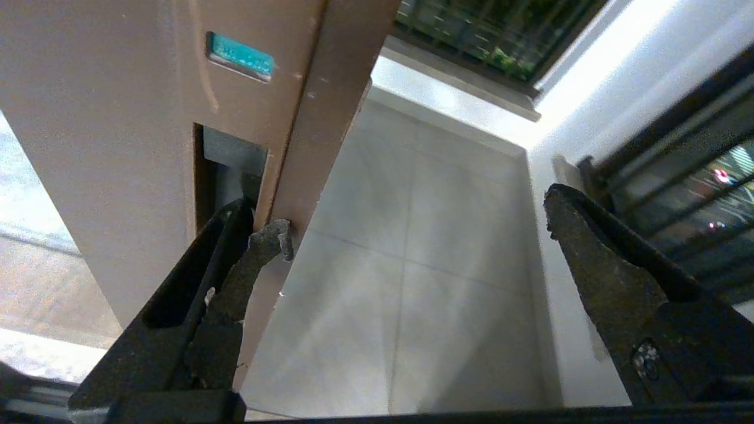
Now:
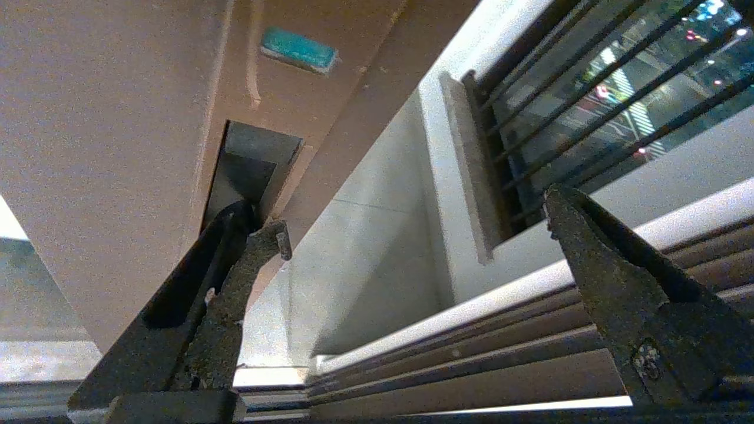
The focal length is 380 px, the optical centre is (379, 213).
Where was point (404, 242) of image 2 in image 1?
[508, 323]
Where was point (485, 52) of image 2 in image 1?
[605, 140]
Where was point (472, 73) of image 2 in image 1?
[590, 159]
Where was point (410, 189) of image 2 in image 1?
[516, 268]
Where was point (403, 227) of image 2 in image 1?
[508, 306]
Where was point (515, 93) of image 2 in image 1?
[639, 182]
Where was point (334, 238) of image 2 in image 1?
[439, 310]
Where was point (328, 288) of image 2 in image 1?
[430, 361]
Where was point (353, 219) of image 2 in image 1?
[458, 293]
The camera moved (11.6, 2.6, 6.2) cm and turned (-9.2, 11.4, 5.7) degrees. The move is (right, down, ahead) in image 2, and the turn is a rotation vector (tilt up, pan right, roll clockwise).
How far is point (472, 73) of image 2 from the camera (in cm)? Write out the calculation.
Same point in image 1: (590, 159)
Lens distortion: small
Without the rotation = (590, 159) rotated by (9.2, -11.4, -5.7) degrees = (497, 86)
Shift in x = 497 - 472 = 25 px
Pixels from centre = 497 - 379 = 118 px
Depth = (focal length * move right - pixels from centre * move ahead) / shift = (380 * 11.6 - 118 * 6.2) / 25 = (4408 - 731.6) / 25 = 3676.4 / 25 = 147.1 cm
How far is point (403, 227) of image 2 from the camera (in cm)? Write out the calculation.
Same point in image 1: (508, 306)
Lens distortion: small
Without the rotation = (508, 306) rotated by (9.2, -11.4, -5.7) degrees = (431, 232)
Shift in x = 431 - 403 = 28 px
Pixels from centre = 431 - 379 = 52 px
Depth = (focal length * move right - pixels from centre * move ahead) / shift = (380 * 11.6 - 52 * 6.2) / 28 = (4408 - 322.4) / 28 = 4085.6 / 28 = 145.9 cm
